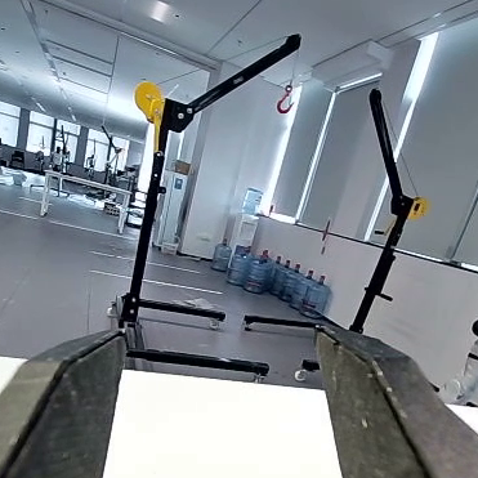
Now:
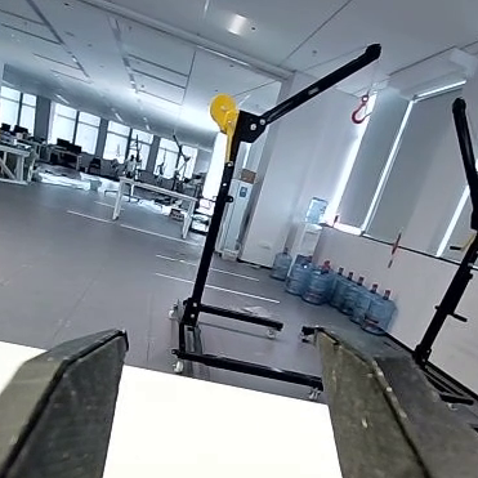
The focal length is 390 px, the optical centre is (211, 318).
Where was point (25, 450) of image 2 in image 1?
on the gripper
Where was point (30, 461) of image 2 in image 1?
on the gripper
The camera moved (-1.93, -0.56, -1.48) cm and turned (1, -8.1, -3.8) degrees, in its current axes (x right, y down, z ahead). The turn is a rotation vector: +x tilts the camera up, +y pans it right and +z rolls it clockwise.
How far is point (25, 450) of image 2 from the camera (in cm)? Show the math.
Match in image 1: it moves with the camera, so can't triangulate
Depth ≈ 5.8 cm
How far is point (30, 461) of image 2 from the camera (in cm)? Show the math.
Match in image 1: it moves with the camera, so can't triangulate
Depth ≈ 5.8 cm
